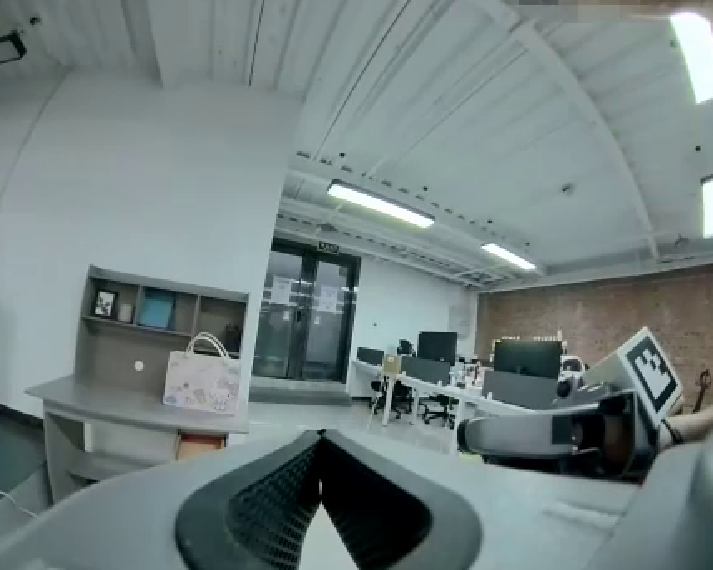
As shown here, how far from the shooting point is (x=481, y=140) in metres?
1.920

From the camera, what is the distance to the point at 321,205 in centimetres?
324.0

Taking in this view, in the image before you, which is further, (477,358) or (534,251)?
(477,358)

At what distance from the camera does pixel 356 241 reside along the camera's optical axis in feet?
14.001

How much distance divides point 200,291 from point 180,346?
0.332m

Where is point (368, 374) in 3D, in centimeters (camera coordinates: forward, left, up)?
(433.8, -22.9, -160.9)

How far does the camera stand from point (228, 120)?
1.428 metres

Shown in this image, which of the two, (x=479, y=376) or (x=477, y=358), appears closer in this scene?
(x=479, y=376)

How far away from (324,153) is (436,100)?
3.826 feet

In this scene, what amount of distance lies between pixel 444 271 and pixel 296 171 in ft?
12.058

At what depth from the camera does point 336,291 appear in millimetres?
4498

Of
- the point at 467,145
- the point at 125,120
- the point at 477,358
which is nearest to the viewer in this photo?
the point at 125,120

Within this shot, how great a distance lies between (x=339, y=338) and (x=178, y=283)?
11.459ft

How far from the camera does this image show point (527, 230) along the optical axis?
322.5cm

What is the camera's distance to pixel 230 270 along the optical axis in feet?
4.301

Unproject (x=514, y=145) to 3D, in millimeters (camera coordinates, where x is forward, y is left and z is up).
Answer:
(1877, -1364, 1202)

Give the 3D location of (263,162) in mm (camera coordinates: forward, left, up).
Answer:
(1500, 590, 819)

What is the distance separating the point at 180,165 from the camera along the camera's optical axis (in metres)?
1.251

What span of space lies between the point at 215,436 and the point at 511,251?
377.5 centimetres

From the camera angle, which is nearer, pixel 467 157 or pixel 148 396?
pixel 148 396

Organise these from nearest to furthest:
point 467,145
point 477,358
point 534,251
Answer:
1. point 467,145
2. point 534,251
3. point 477,358

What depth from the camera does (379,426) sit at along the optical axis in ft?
10.275

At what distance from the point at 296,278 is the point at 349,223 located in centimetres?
140.9
